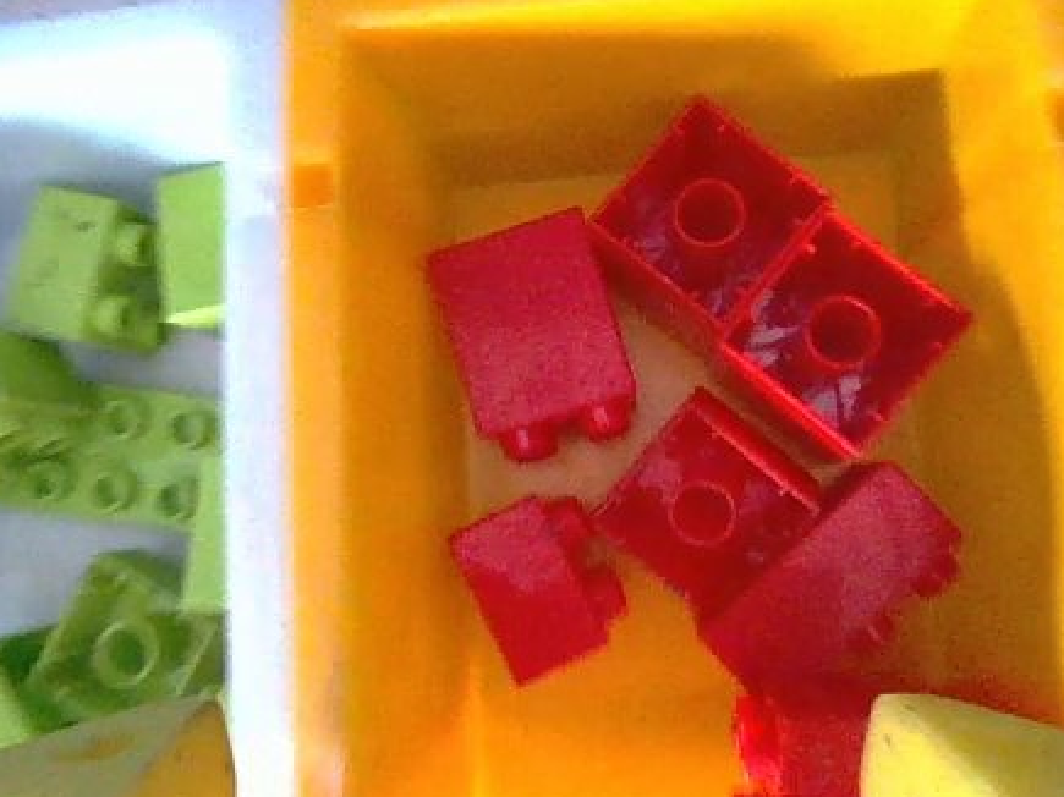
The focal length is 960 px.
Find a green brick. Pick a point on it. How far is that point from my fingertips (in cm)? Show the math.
Where the fingertips would meet: at (546, 746), depth ~ 9.3 cm
Green brick: at (84, 282), depth ~ 20.0 cm
Ahead = object depth - fingertip depth = 20.0 - 9.3 = 10.7 cm
Right of the fingertips ~ -9.6 cm
Down from the fingertips ~ -5.7 cm
Distance = sqrt(ahead**2 + right**2 + down**2) = sqrt(10.7**2 + (-9.6)**2 + (-5.7)**2) = 15.5 cm
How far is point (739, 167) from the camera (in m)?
0.174
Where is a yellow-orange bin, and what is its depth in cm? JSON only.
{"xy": [911, 52], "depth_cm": 16.5}
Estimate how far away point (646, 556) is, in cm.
18.5
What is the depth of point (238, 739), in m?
0.140
